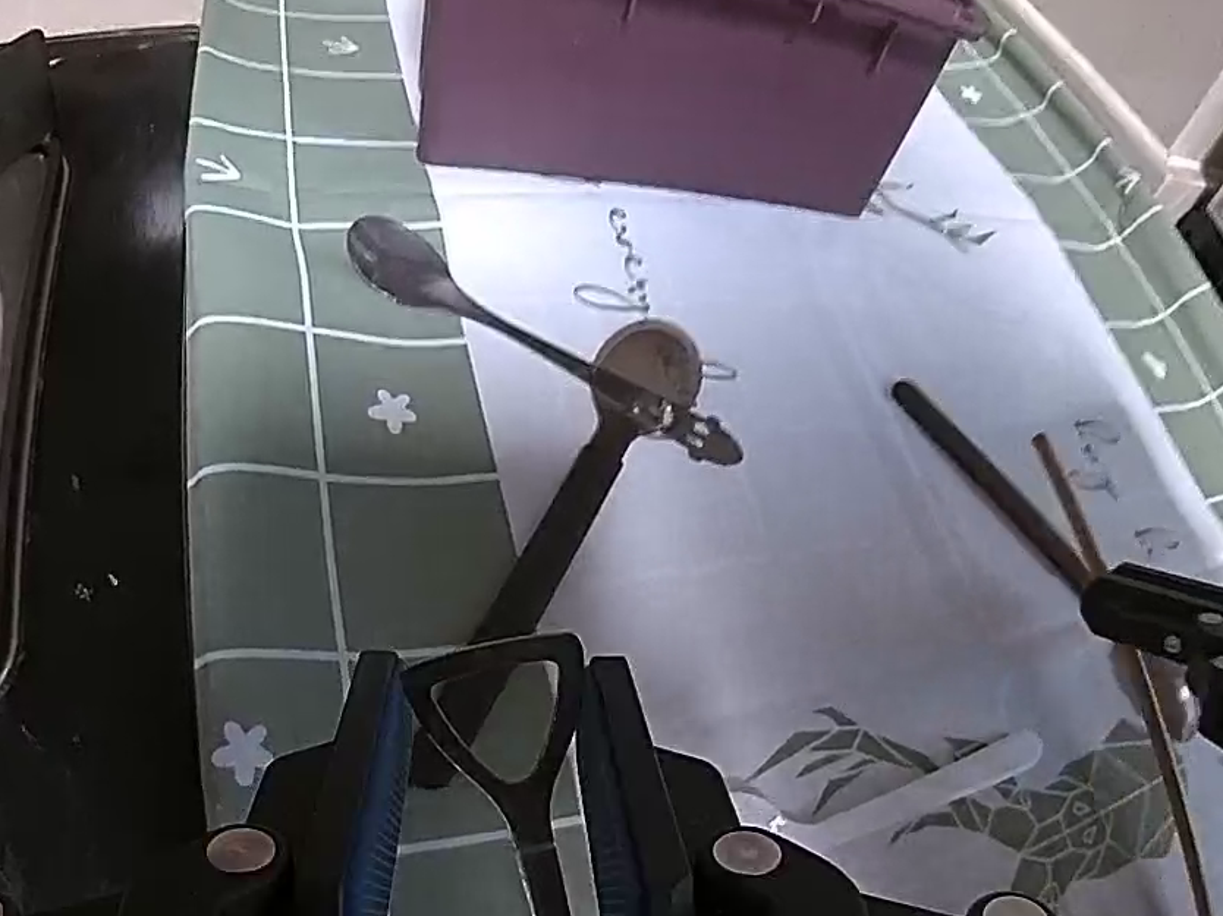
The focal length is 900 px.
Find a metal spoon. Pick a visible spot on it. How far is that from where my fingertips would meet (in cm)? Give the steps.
Where the fingertips would meet: pixel (485, 675), depth ≈ 13.1 cm
Metal spoon: pixel (390, 252), depth ≈ 27.9 cm
Forward = object depth − fingertip depth = 27.9 − 13.1 = 14.8 cm
Right of the fingertips ≈ -3.0 cm
Down from the fingertips ≈ -9.4 cm
Straight-line distance = √(forward² + right² + down²) = √(14.8² + (-3.0)² + (-9.4)²) = 17.8 cm
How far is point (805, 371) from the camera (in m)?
0.29
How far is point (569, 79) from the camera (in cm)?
28.5
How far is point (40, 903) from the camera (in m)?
0.16
